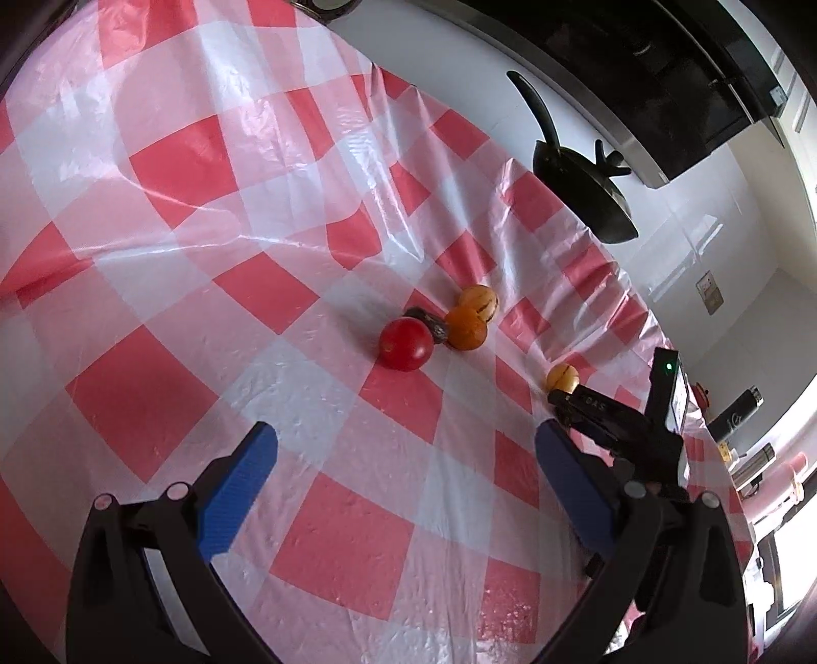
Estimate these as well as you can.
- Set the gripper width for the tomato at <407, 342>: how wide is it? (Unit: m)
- It's about 0.036 m across.
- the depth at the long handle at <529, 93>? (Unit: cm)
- It's about 33.9 cm away.
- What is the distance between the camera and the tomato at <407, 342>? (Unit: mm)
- 200 mm or so.
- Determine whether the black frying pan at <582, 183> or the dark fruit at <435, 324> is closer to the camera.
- The dark fruit, it seems.
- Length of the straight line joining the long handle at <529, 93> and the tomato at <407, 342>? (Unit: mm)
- Roughly 433 mm in a straight line.
